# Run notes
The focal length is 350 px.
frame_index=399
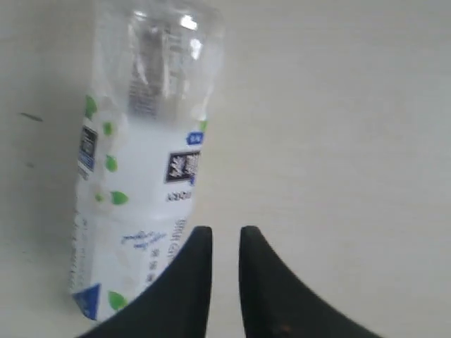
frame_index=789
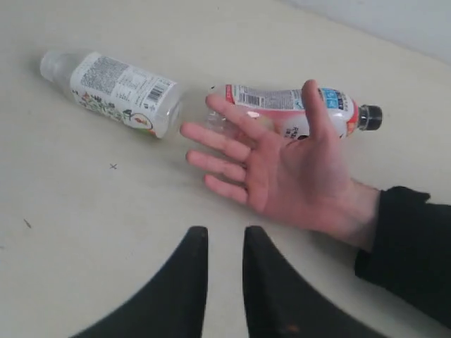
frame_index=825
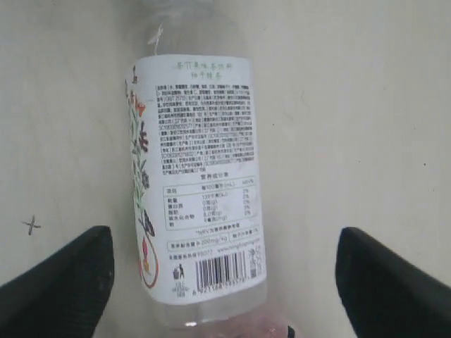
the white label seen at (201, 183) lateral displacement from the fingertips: 9 mm left
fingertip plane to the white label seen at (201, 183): 38 mm
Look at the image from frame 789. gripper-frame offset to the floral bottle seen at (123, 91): 109 mm left, then 2 mm up, then 291 mm forward
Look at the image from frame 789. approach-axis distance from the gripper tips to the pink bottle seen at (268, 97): 298 mm
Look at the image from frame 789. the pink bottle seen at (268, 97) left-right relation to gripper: right
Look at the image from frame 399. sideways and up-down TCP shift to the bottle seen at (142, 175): 38 mm left, then 5 mm up
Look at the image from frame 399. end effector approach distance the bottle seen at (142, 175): 51 mm
